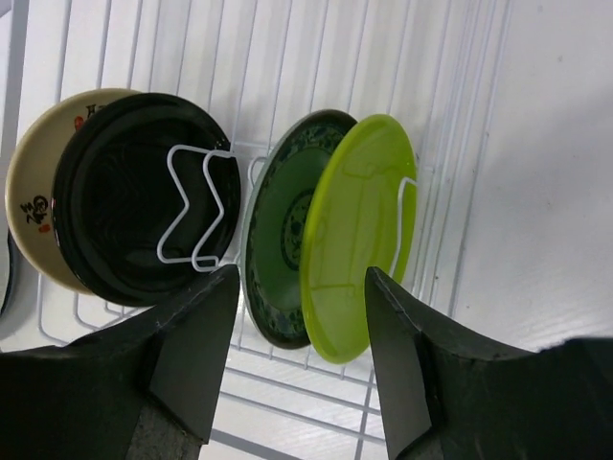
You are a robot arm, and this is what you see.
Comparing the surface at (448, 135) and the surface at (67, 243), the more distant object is the surface at (448, 135).
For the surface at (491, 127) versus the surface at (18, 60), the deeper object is the surface at (18, 60).
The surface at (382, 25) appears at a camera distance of 29.7 centimetres.
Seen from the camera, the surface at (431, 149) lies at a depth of 29.0 centimetres.
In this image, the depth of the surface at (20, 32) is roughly 38.2 centimetres.
